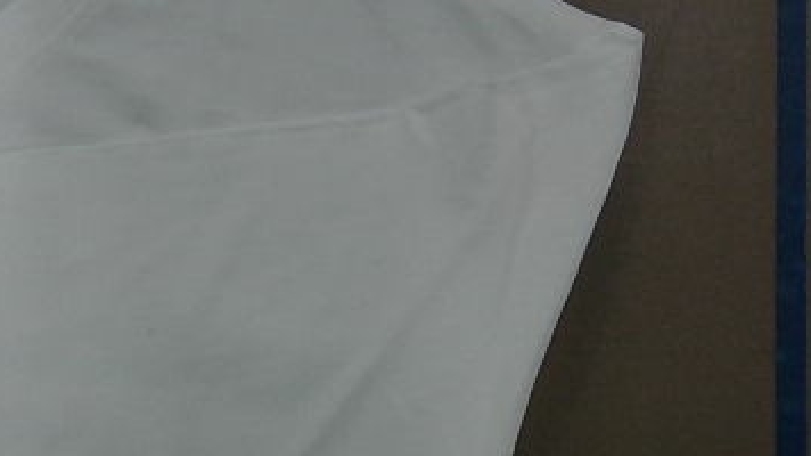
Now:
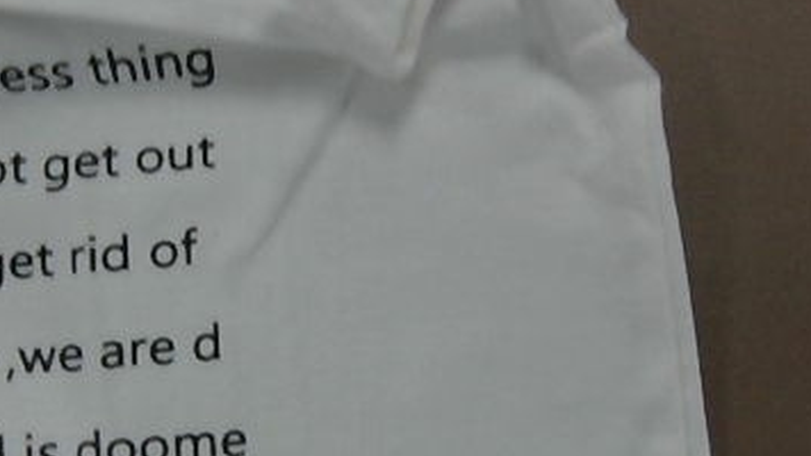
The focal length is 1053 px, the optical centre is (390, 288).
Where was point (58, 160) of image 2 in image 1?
out of view
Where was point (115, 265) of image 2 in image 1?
out of view
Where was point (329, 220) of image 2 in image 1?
out of view
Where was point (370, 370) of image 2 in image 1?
out of view
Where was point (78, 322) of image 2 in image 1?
out of view
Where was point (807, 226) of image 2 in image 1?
out of view
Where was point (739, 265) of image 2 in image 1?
out of view
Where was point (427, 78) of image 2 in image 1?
out of view
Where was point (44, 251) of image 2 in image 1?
out of view
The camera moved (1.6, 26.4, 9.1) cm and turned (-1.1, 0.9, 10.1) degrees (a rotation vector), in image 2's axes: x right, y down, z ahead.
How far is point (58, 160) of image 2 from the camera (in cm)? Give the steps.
In image 1: out of view, so can't triangulate
Depth ≈ 24.6 cm
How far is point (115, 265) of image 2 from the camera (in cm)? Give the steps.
In image 1: out of view, so can't triangulate
Depth ≈ 24.3 cm
